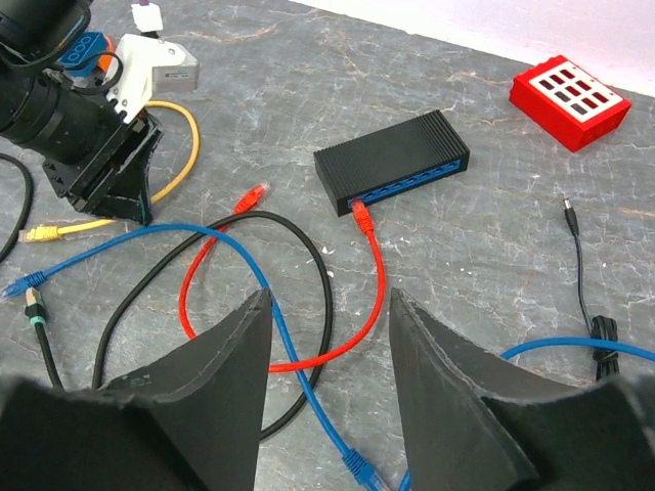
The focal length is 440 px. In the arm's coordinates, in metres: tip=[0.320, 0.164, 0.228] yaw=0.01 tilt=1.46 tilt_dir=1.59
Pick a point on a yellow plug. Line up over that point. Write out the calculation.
Yellow plug: pixel (45, 232)
Going straight down, the gripper lands at: (357, 425)
Error right in the image ≈ -0.309 m
Error up in the image ≈ 0.187 m
Image right, in the arm's axes = (cos(yaw), sin(yaw)) = (cos(0.01), sin(0.01)) = (1.000, 0.010)
Image up, in the arm's axes = (-sin(yaw), cos(yaw)) = (-0.010, 1.000)
Move = error right × image right + error up × image up = -0.309 × (1.000, 0.010) + 0.187 × (-0.010, 1.000) = (-0.311, 0.184) m
Goal = tip + move = (0.320, 0.164) + (-0.311, 0.184) = (0.009, 0.348) m
Distance to move = √((-0.311)² + 0.184²) = 0.361 m
Lined up to begin with (within 0.02 m)? 0.361 ≥ 0.02, so no
